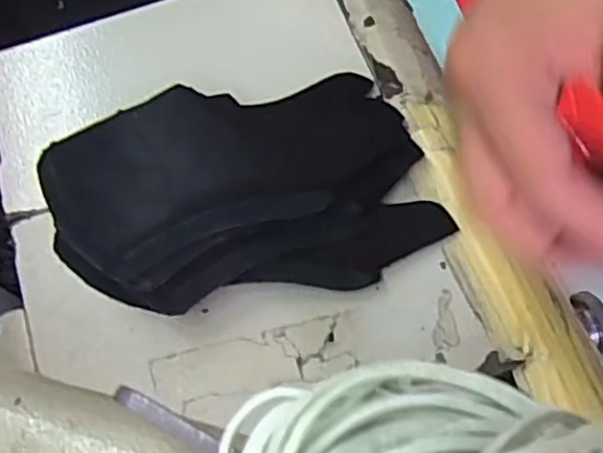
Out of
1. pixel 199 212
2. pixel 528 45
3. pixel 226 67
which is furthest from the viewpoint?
pixel 226 67

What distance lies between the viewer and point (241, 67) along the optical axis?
313 millimetres

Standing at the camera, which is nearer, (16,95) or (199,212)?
(199,212)

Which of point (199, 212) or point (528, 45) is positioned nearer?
point (528, 45)

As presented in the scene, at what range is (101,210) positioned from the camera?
0.27 meters

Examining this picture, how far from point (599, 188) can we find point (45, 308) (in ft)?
0.70

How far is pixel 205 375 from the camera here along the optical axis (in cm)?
27.2

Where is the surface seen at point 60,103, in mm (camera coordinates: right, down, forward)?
(-113, -58, 323)

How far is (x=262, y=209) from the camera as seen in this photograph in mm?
268

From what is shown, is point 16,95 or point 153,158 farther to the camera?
point 16,95

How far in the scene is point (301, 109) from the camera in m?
0.30

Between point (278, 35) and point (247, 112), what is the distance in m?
0.06

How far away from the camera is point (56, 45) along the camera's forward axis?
336 mm

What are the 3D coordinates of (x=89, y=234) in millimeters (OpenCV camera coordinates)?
(-83, 3, 269)

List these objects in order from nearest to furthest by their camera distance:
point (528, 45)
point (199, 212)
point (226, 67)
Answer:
point (528, 45) < point (199, 212) < point (226, 67)

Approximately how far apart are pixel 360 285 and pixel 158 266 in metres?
0.08

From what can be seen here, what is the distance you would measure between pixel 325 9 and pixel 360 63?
0.04 m

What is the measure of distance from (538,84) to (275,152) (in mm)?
118

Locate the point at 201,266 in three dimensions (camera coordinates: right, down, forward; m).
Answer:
(-0.039, 0.015, 0.268)

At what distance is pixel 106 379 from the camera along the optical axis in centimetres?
27.3

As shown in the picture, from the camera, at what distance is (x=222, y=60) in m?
0.31

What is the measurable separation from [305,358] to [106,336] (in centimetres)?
8.2

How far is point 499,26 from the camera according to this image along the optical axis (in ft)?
0.61
